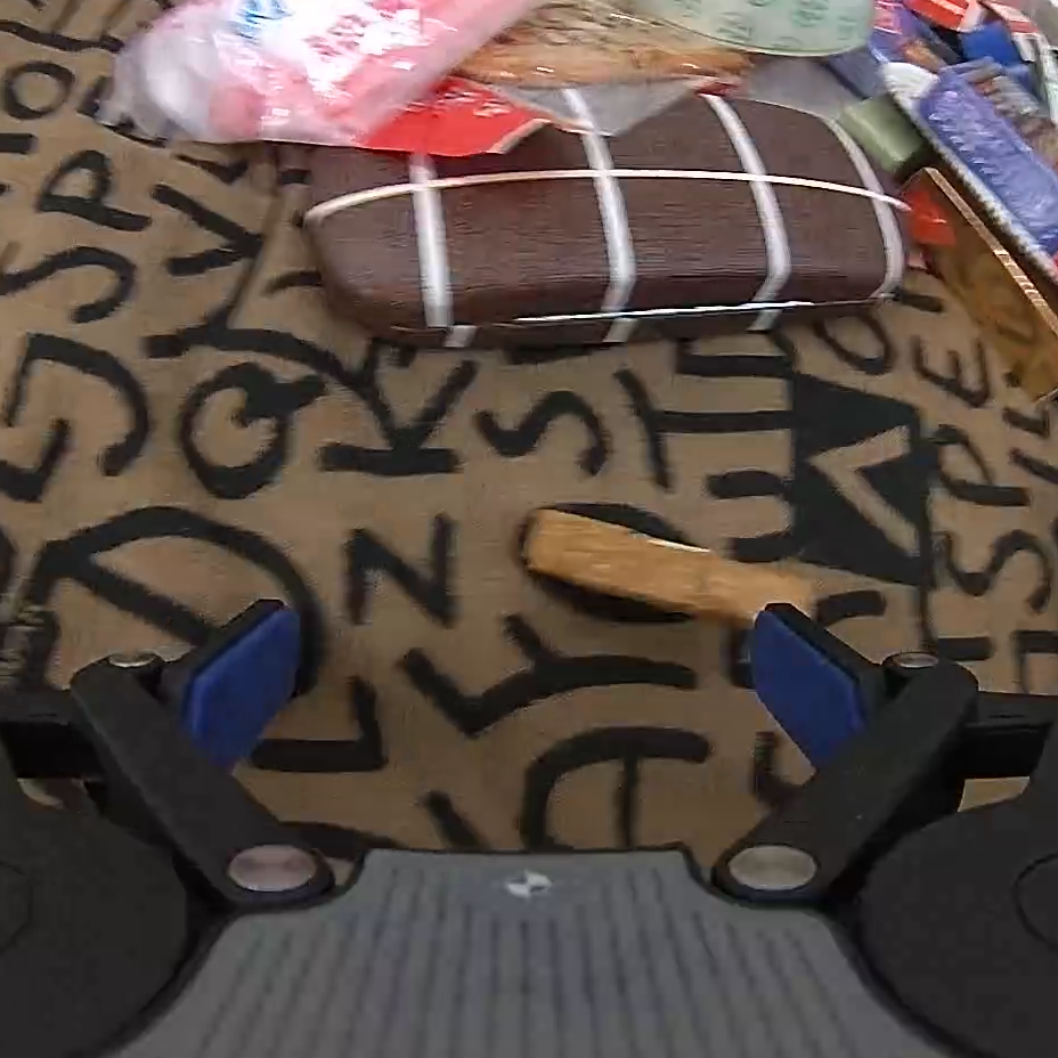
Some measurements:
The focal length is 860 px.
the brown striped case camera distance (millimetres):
164
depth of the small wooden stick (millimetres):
148
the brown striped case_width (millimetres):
41
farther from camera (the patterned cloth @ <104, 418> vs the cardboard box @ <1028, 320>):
cardboard box
